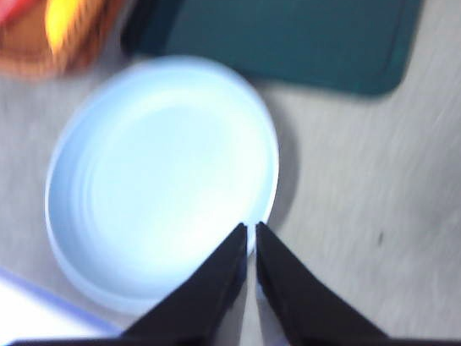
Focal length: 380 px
Should you shift left or right to be lined up with the plate at column 162, row 181? -> Left.
displacement to the tray at column 293, row 16, fingertip origin, gripper axes
No need to be exact. -> 4 cm right; 5 cm up; 24 cm forward.
